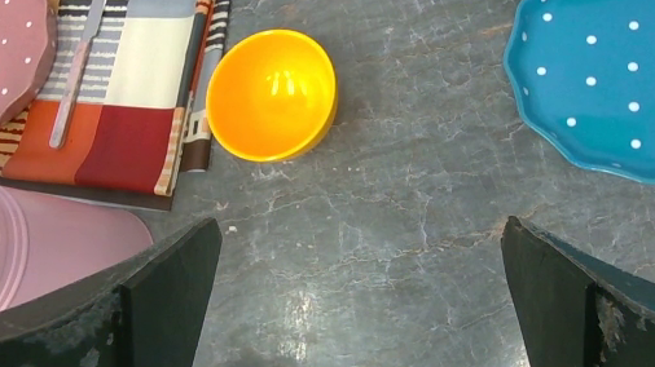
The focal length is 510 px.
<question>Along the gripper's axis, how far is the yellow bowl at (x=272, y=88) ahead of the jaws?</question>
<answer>25.3 centimeters</answer>
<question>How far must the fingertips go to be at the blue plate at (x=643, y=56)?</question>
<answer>34.2 centimeters</answer>
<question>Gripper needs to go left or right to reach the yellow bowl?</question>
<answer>Left</answer>
